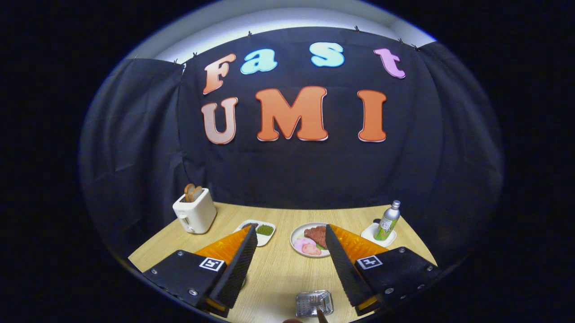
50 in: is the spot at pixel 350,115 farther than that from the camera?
no
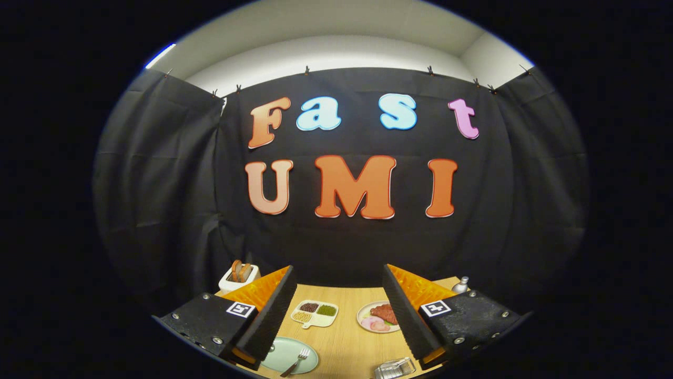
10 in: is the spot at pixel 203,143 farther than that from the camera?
yes
